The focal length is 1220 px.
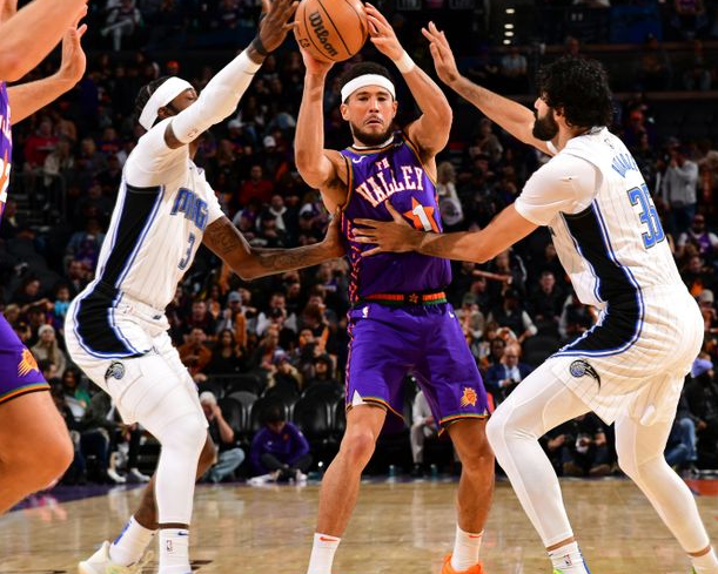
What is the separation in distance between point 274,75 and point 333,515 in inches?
677

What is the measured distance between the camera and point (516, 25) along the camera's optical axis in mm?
22245

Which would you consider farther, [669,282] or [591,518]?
[591,518]

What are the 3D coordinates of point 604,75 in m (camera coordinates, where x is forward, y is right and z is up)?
(5.16, 1.04, 0.90)

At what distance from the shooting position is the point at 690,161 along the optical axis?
61.7 feet

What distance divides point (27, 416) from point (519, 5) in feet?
65.1

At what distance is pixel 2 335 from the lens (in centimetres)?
442

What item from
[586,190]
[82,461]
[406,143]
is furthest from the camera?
[82,461]

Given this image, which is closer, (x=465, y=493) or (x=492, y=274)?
(x=465, y=493)

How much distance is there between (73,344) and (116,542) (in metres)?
0.92

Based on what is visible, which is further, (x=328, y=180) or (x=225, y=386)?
(x=225, y=386)

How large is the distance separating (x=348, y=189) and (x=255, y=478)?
339 inches

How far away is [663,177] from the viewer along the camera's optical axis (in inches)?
726

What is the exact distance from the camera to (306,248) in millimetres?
6089

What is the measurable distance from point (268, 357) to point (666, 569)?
9403mm

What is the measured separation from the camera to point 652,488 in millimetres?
5240

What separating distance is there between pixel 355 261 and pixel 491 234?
90cm

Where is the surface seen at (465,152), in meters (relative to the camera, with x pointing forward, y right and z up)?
(20.42, 1.80, 2.27)

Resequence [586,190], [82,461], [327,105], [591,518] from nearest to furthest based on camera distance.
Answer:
[586,190]
[591,518]
[82,461]
[327,105]

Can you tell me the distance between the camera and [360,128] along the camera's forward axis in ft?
19.9

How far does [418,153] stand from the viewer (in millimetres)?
6112

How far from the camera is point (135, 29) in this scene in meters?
23.1

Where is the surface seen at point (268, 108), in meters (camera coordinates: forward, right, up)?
(21.27, -1.58, 3.13)
